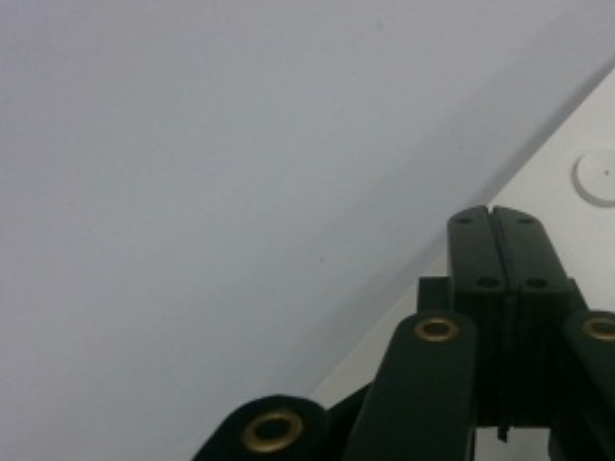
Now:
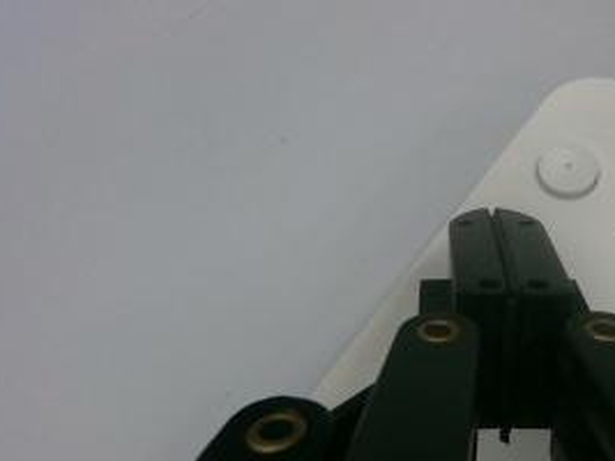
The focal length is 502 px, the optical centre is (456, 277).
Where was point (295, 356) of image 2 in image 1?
[391, 230]
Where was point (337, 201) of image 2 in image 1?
[432, 91]
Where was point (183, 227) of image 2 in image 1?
[267, 97]
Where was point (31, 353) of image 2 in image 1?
[97, 204]
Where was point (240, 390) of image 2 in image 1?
[333, 258]
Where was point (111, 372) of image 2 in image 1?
[190, 230]
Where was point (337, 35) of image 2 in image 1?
out of view
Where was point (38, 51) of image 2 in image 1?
out of view
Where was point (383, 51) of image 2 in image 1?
out of view
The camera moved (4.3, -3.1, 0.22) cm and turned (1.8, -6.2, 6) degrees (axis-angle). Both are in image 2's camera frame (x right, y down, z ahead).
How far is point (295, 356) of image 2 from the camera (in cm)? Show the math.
Same point in image 1: (391, 230)
Lens distortion: small
Without the rotation = (391, 230) rotated by (-1.8, 6.2, -6) degrees = (442, 250)
Parallax in x = 442 − 295 = 147 px
Pixels from centre = 442 − 456 = -14 px
Depth = (focal length × move right − pixels from centre × move ahead) / parallax = (502 × 4.3 − (-14) × 0.22) / 147 = (2158.6 − (-3.08)) / 147 = 2161.68 / 147 = 14.7 cm
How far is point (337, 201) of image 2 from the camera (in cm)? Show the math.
Same point in image 1: (432, 91)
Lens distortion: small
Without the rotation = (432, 91) rotated by (-1.8, 6.2, -6) degrees = (468, 110)
Parallax in x = 468 − 337 = 131 px
Pixels from centre = 468 − 456 = 12 px
Depth = (focal length × move right − pixels from centre × move ahead) / parallax = (502 × 4.3 − 12 × 0.22) / 131 = (2158.6 − 2.64) / 131 = 2155.96 / 131 = 16.5 cm
